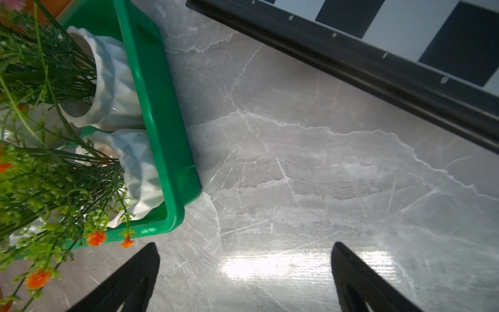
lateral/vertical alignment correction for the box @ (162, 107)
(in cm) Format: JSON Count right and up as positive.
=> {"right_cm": -8.9, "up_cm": 4.4}
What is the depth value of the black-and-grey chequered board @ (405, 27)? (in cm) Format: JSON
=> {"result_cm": 11.1}
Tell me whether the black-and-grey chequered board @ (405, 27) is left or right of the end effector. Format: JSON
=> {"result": "right"}
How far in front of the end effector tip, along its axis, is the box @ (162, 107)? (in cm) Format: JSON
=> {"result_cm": 12.2}
